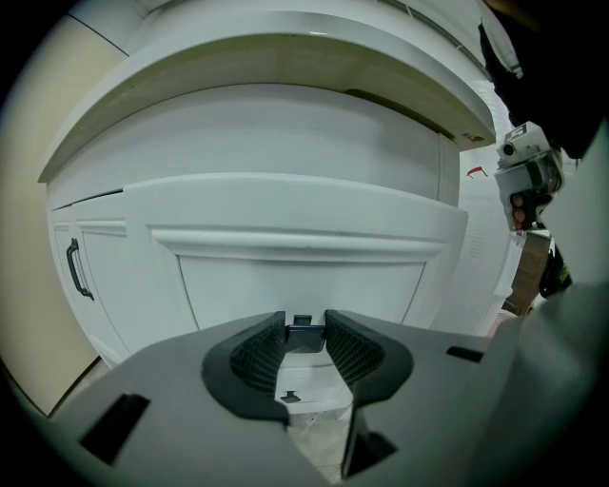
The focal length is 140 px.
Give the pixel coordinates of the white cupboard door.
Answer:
[114, 286]

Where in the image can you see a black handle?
[73,269]

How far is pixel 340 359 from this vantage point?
79mm
